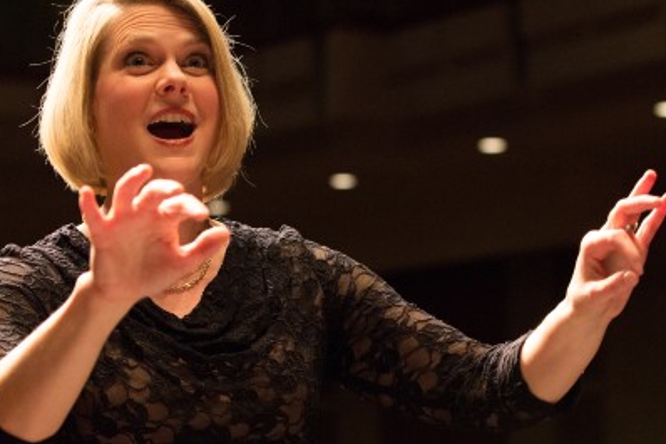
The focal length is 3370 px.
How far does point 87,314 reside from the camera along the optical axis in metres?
2.35

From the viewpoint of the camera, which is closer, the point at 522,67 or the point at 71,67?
the point at 71,67

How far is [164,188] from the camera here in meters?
2.33

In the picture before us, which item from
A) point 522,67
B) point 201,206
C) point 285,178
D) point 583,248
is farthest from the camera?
point 285,178

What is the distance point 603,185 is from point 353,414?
416cm

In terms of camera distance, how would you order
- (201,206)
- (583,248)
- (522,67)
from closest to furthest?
(201,206) → (583,248) → (522,67)

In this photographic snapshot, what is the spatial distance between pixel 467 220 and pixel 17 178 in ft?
10.8

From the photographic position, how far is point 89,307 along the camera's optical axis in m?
2.35

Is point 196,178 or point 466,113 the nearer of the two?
point 196,178

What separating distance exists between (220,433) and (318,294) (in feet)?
1.10

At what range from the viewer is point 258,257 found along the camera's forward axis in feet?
10.5

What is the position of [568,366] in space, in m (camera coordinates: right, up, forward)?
(0.20, -0.12, 2.87)

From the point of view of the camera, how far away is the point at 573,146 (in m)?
18.0

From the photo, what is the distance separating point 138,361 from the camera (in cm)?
289

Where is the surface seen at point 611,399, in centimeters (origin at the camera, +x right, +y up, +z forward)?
(166, -106, 2002)

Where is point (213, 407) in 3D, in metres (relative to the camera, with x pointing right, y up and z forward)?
(-0.10, -0.16, 2.86)

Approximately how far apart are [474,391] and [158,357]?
0.29m

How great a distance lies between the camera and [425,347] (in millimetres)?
3070

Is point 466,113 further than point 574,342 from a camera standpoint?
Yes

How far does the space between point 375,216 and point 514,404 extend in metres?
19.6

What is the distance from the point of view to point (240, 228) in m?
3.28

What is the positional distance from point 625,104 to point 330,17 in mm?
2309

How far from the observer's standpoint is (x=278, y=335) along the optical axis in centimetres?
303
